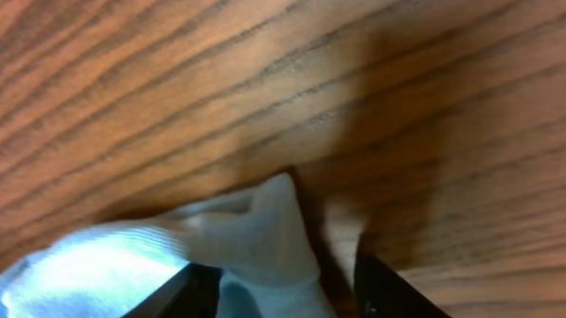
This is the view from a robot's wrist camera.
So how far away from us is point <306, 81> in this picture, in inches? 3.3 inches
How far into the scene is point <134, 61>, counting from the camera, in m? 0.092 meters
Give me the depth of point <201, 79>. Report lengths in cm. 8.9 centimeters
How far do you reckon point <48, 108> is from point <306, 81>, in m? 0.089 meters
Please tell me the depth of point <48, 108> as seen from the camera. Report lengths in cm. 10.4 centimeters
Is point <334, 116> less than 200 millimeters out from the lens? yep
